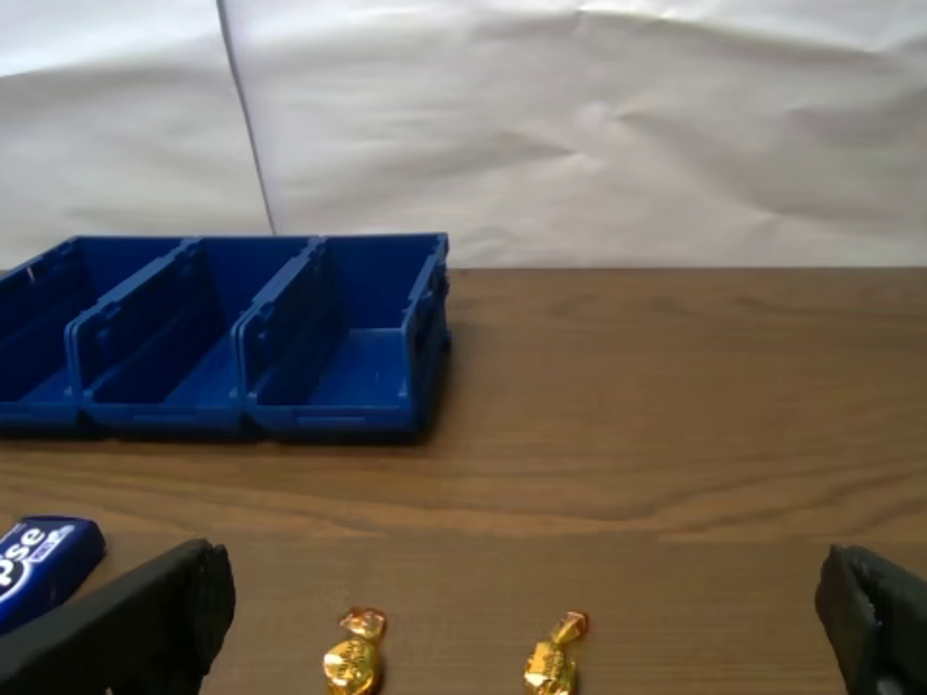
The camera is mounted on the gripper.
If this photo were rotated 90 degrees clockwise, would the gold-wrapped candy at [352, 659] be below or above the blue pack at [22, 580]?
A. below
B. above
A
Pushed sideways the short way to the frame's border, which border does the blue tray at [207, 334] hit, right or left?
A. right
B. left
B
Going sideways from the left border of the picture to the gold-wrapped candy at [352, 659], would the path cross the blue pack's horizontal position?
A. yes
B. no
A
Which border of the frame, right or left, lies nearest the blue tray at [207, 334]?
A. left
B. right
A
